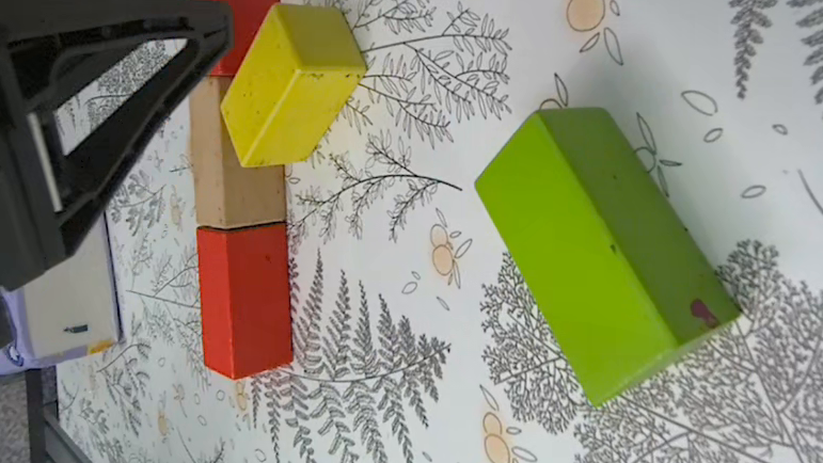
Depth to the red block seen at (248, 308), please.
Close to 310 mm.
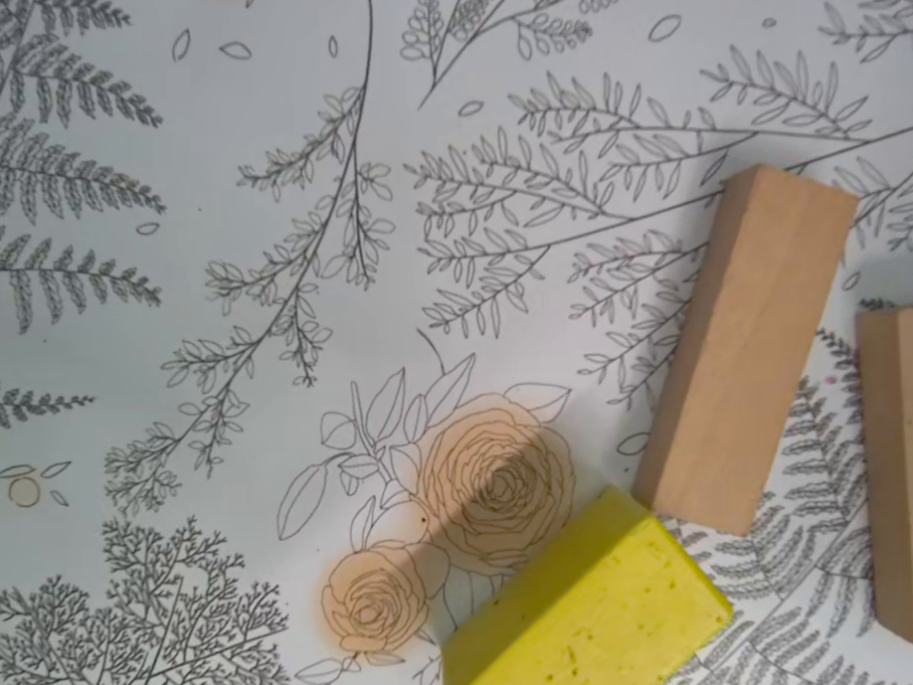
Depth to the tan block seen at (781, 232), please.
Close to 147 mm.
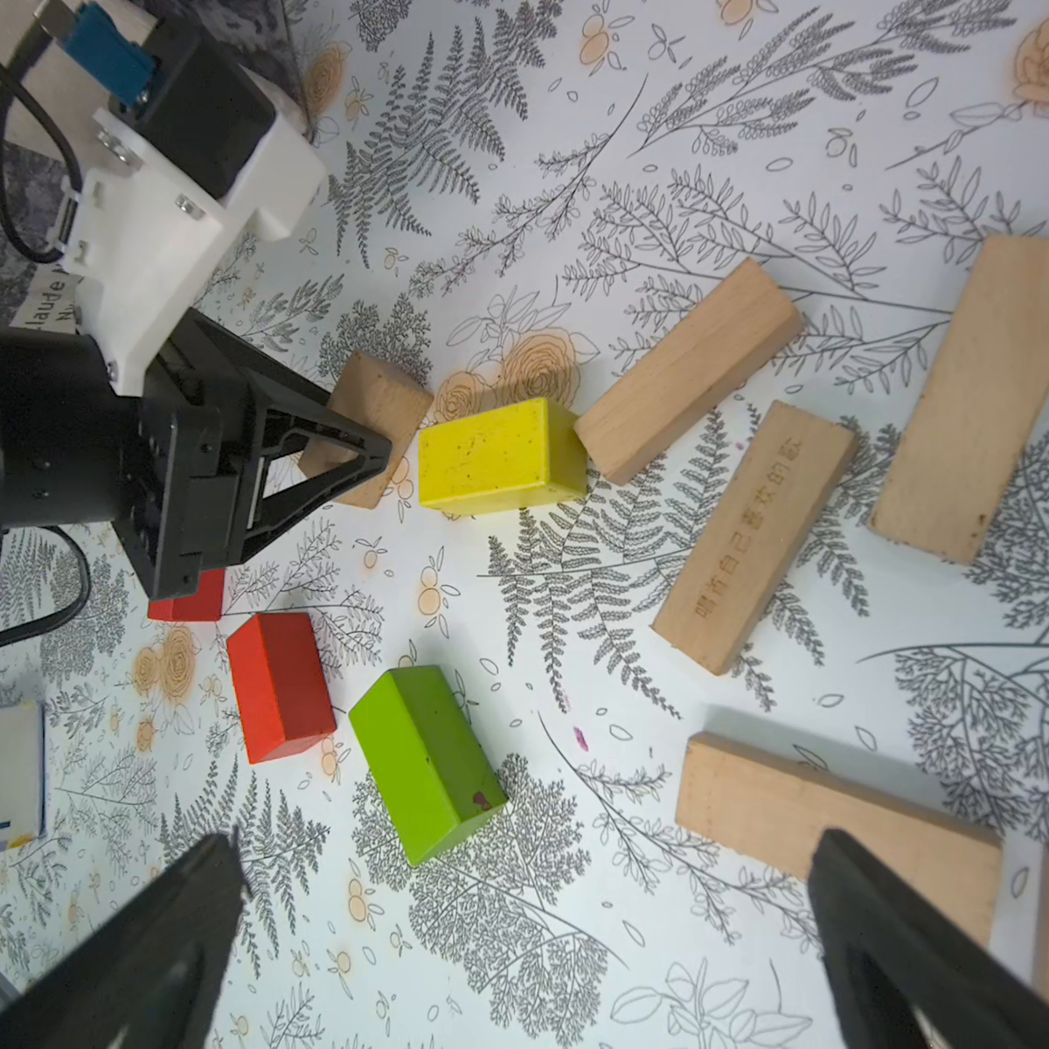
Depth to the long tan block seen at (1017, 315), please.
Close to 145 mm.
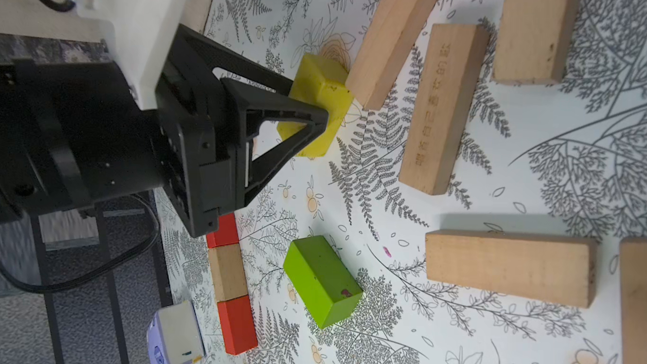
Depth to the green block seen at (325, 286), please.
Close to 229 mm.
